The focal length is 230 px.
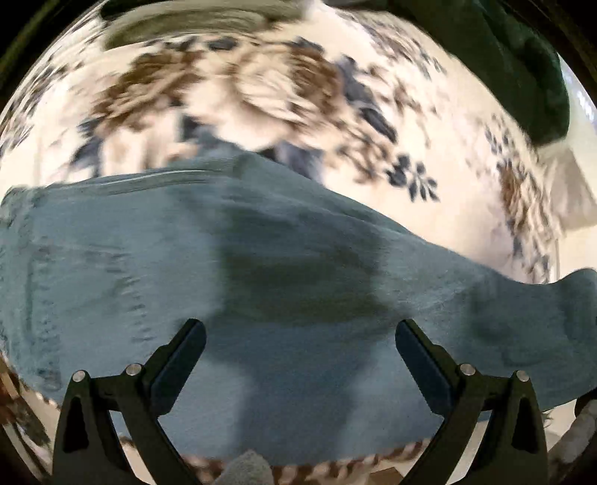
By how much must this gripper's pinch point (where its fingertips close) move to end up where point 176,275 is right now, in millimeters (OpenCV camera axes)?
(-95, -17, 27)

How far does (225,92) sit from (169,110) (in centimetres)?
6.4

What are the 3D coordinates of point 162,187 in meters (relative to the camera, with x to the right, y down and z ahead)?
(-0.120, -0.057, 0.167)

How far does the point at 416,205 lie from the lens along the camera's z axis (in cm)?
22.1

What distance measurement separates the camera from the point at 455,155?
25.2 cm

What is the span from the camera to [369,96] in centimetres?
23.5

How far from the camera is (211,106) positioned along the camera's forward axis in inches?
7.36

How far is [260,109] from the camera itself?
7.79 inches

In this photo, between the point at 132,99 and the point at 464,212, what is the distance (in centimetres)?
43.8

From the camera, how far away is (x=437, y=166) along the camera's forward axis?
0.239 m

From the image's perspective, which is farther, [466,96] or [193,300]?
[466,96]

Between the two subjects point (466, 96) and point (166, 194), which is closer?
point (166, 194)

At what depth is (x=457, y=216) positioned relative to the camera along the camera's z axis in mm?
234

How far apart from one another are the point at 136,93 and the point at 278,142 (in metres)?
0.200

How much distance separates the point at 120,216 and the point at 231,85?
18.0 cm

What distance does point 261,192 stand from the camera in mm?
183

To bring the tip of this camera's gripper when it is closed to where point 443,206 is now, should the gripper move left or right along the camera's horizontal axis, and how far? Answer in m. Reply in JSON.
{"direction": "right", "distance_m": 0.171}

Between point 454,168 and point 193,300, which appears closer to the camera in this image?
point 193,300

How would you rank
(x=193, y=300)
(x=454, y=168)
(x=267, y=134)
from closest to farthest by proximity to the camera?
(x=193, y=300), (x=267, y=134), (x=454, y=168)

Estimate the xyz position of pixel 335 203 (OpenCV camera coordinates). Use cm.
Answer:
(3.0, -4.2, 19.2)

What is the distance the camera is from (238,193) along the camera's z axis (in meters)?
0.179

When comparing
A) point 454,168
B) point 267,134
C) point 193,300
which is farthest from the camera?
point 454,168

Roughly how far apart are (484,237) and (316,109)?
0.911 feet

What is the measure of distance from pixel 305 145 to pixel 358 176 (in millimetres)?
59

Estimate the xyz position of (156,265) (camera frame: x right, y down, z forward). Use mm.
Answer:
(-115, 10, 157)

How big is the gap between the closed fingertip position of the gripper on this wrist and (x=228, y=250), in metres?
0.075
